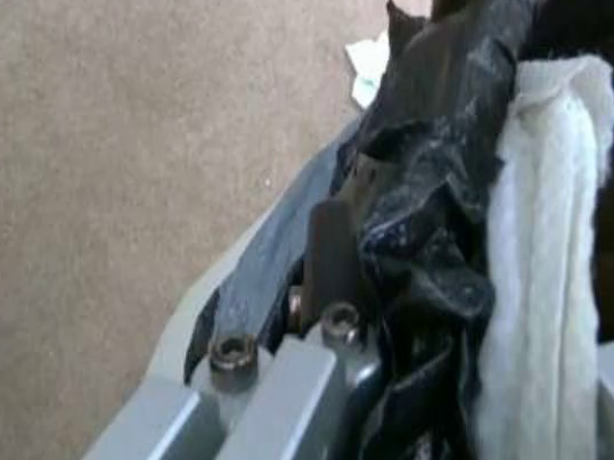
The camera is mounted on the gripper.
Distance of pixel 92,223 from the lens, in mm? I'd say 480 millimeters.
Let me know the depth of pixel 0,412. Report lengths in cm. Maybe 40.3 centimeters.
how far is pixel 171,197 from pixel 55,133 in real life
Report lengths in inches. Best guess: 4.1 inches.
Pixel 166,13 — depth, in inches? I'd say 23.4 inches.
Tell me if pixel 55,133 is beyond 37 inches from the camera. nope
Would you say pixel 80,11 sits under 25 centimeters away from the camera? nope
